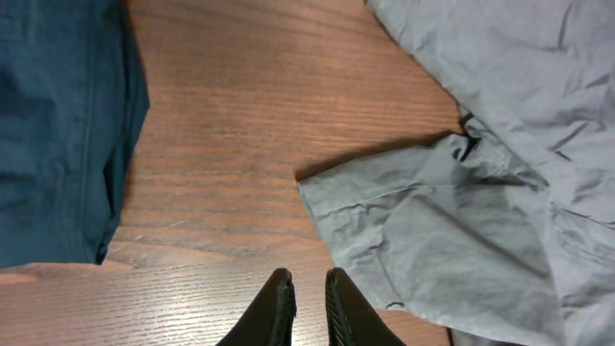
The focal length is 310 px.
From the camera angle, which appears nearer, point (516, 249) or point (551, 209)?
point (516, 249)

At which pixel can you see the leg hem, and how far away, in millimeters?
[385, 192], 279 millimeters

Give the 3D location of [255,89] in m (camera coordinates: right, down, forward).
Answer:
(-0.047, -0.071, 0.264)

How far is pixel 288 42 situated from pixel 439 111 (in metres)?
0.166

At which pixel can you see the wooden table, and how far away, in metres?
[240,144], 0.260 metres

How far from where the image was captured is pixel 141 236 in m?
0.238

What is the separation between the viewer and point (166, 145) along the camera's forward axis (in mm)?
244

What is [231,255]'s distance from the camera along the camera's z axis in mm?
257

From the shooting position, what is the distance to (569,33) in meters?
0.373

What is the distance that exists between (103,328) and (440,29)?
40.1 cm

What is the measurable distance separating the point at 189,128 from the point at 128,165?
0.053m

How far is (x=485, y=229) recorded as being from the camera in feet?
0.893

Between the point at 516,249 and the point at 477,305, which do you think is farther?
the point at 516,249

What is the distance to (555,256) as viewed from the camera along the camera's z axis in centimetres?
35.6

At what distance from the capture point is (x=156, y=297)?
9.45 inches

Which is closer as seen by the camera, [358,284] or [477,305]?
[477,305]

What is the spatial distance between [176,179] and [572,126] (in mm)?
397

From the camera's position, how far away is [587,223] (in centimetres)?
37.3

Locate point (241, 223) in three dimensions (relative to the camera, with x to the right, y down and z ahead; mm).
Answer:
(-57, 41, 259)
